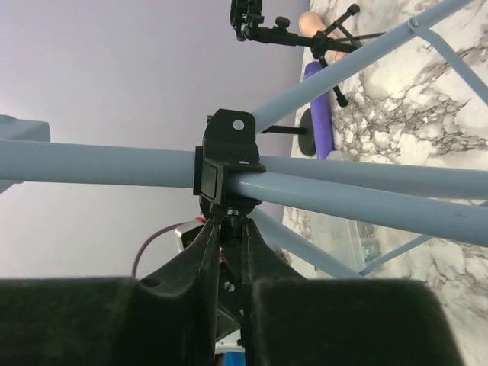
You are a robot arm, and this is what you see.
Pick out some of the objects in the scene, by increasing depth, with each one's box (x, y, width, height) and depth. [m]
1. clear plastic container: [307, 151, 73, 127]; 0.436 m
2. black tripod: [231, 0, 152, 108]; 0.449 m
3. purple cylinder: [304, 62, 30, 97]; 0.587 m
4. black round stand: [298, 108, 18, 48]; 0.679 m

